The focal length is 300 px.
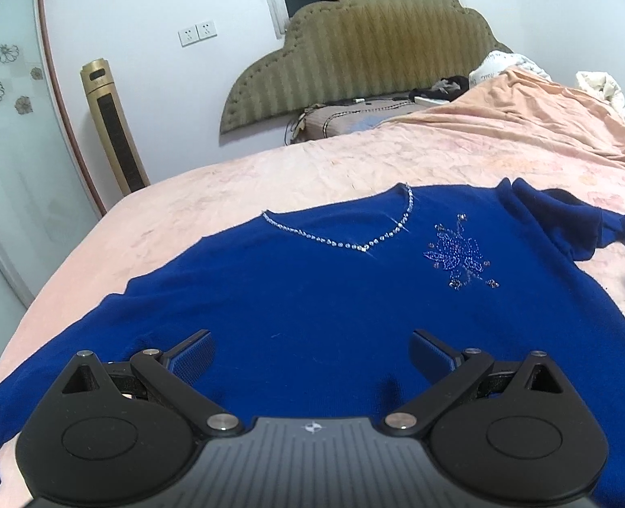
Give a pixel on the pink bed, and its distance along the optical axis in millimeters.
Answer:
(300, 169), 545 millimeters

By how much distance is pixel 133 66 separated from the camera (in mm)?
1036

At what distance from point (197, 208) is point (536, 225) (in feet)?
1.63

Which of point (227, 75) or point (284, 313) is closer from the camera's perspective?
point (284, 313)

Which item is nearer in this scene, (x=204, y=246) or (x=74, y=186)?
(x=204, y=246)

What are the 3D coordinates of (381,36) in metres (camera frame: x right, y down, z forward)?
(0.354, -1.129, 1.240)

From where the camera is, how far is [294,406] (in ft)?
0.58

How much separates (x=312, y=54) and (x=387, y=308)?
141.0cm

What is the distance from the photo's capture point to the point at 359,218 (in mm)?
355

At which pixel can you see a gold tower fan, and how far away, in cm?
(114, 128), 95.2 cm

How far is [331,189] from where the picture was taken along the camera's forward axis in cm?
44.2

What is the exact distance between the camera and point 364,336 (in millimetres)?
214

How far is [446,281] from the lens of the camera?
241mm

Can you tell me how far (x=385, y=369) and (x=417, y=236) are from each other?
164 millimetres

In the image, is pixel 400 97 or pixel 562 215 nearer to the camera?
pixel 562 215

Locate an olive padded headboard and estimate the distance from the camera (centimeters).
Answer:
(357,63), 129.8 centimeters

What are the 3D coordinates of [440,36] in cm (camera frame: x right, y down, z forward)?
(73.8, -126.2, 129.8)

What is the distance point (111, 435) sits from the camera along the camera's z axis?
0.04 metres

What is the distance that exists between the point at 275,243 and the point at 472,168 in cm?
32.5

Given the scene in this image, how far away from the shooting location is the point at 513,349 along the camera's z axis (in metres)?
0.17

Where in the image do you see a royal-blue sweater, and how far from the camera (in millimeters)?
(316, 298), 257 millimeters
